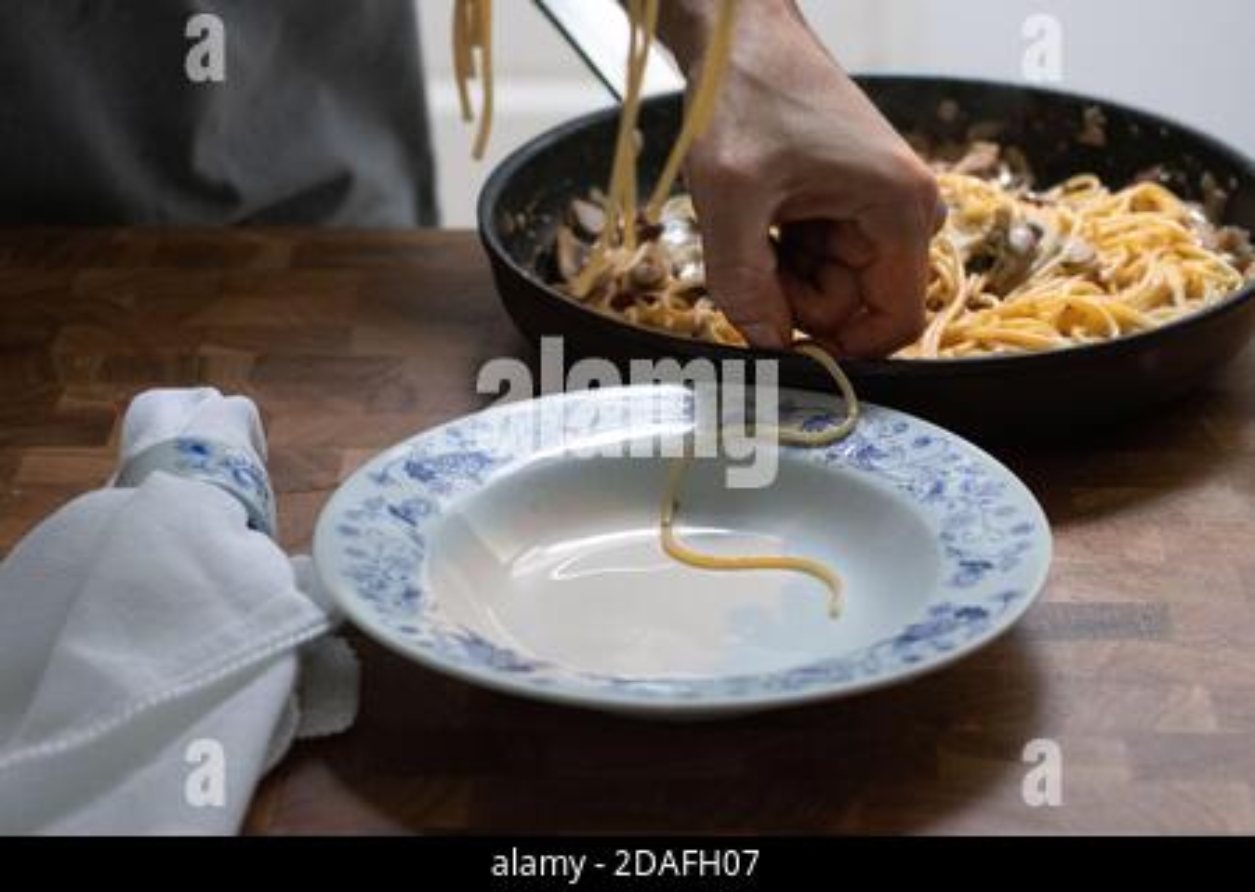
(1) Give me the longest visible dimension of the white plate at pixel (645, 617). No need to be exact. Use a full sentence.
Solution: In real life, the white plate at pixel (645, 617) is about 0.24 m long.
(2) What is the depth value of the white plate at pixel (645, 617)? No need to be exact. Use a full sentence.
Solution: The distance between the lens and the white plate at pixel (645, 617) is 0.97 m.
